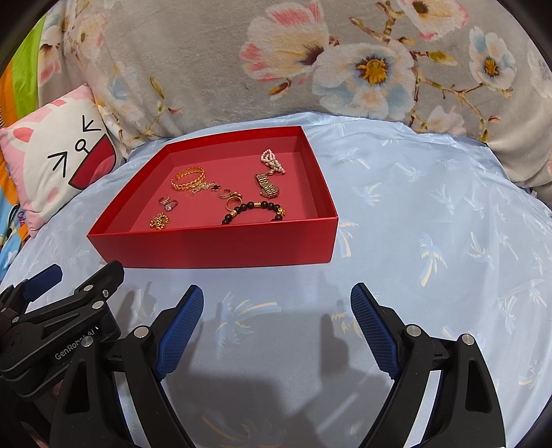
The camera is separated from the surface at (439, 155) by 287 mm.
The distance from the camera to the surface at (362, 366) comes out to 111 mm.
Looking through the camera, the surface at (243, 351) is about 127 mm away.
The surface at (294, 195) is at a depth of 256 mm.
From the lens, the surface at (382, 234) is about 197 mm away.
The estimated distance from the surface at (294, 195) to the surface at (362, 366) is 199 mm.
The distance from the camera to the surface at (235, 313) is 149 mm.
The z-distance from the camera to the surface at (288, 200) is 250 mm.
